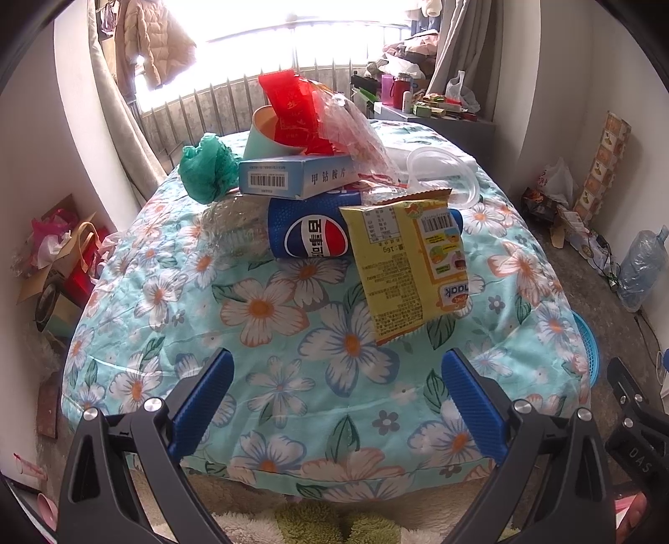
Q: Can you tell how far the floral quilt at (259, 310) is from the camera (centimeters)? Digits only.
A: 20.9
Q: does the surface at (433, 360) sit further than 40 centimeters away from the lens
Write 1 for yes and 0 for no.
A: 0
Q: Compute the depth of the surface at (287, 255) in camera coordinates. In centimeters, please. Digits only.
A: 22.5
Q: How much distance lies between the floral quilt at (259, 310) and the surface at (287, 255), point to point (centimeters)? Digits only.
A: 5.4
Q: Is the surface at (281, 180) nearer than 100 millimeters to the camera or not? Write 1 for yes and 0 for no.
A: 0
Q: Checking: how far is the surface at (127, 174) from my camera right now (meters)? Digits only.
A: 0.989
